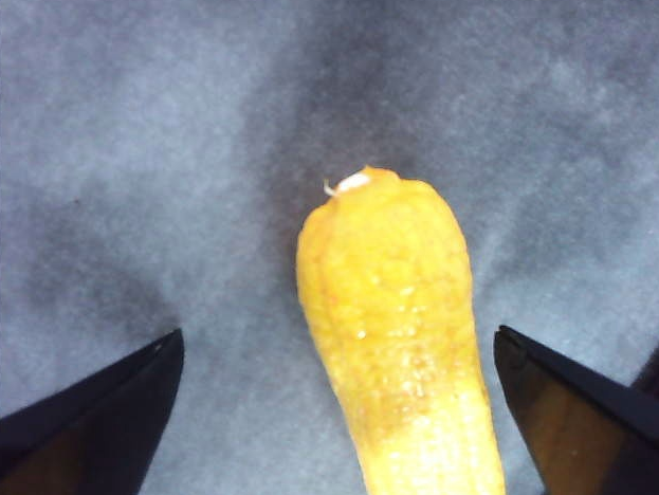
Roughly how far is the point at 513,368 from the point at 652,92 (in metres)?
0.111

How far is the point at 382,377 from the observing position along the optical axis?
0.395ft

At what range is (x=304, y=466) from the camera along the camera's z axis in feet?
0.522

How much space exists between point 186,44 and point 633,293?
0.557 feet

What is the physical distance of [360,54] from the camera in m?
0.136

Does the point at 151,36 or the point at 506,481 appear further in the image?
the point at 151,36

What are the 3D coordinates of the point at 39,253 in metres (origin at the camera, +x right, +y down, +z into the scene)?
(-0.076, 0.002, 0.129)

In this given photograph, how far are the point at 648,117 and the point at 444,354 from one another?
112 millimetres

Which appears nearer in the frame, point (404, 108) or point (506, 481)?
point (506, 481)

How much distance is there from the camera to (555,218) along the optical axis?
160mm

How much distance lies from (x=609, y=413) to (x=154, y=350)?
0.095m

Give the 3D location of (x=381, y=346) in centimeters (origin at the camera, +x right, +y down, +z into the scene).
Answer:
(1.3, 2.4, 11.8)

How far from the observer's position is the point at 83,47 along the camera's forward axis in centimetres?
12.1

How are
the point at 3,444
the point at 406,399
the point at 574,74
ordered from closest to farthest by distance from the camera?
the point at 3,444
the point at 406,399
the point at 574,74

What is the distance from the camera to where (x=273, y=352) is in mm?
149

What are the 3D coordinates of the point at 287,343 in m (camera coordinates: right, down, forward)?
(-0.013, 0.030, 0.149)

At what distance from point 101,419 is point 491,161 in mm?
126

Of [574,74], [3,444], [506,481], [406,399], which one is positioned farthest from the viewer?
[574,74]

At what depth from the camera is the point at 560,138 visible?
15.4 centimetres

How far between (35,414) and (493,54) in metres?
0.144

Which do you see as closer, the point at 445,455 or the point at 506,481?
the point at 506,481

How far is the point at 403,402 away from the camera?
0.402ft

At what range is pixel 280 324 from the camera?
0.147m
